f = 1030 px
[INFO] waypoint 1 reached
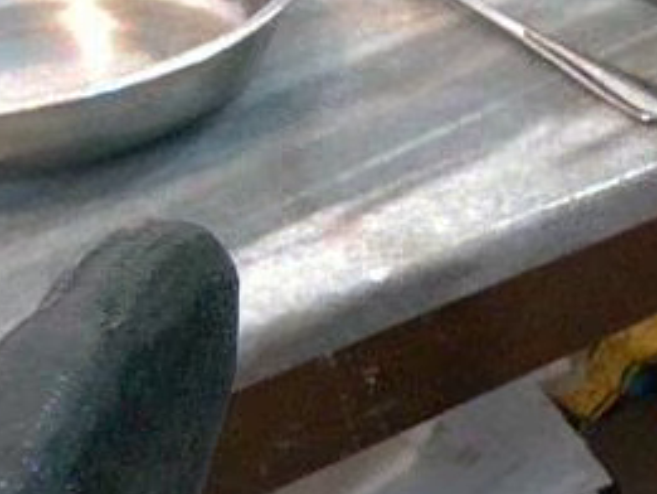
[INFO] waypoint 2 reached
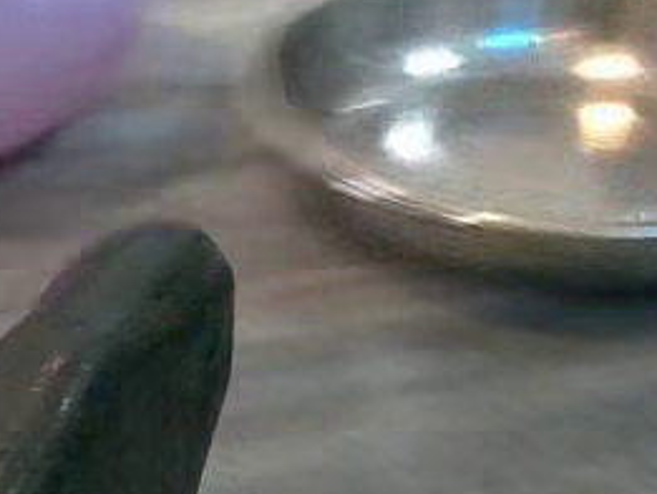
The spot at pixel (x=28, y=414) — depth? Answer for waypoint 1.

The spot at pixel (x=28, y=414) sits about 7.0 cm away.

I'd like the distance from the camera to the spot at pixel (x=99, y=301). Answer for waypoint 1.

Approximately 8.3 cm.

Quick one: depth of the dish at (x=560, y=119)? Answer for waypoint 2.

Somewhere near 28.2 cm.

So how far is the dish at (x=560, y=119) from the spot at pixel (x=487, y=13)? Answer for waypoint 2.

Best guess: 4.1 cm.

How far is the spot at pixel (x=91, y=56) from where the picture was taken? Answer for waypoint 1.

32.1 cm.

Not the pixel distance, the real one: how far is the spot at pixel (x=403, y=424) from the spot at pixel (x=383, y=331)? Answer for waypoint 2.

It comes to 2.7 cm.

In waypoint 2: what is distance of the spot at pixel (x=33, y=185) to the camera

It's 26.6 cm away.

